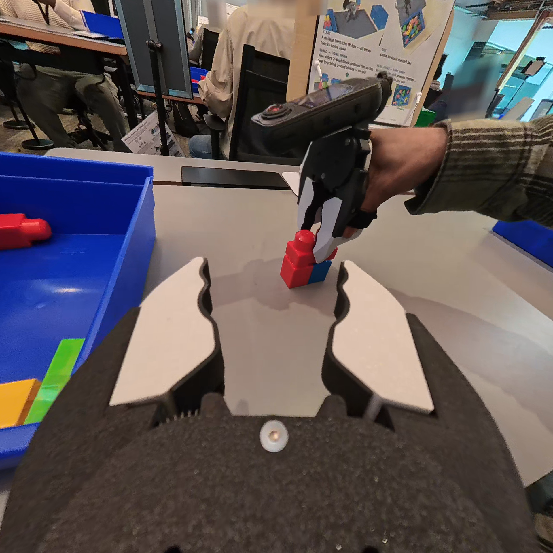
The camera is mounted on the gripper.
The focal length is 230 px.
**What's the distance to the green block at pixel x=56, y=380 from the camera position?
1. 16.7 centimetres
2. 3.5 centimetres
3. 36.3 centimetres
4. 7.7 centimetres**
1

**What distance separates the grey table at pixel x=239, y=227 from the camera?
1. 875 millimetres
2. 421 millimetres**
2

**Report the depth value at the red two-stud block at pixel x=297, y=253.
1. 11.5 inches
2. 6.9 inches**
1

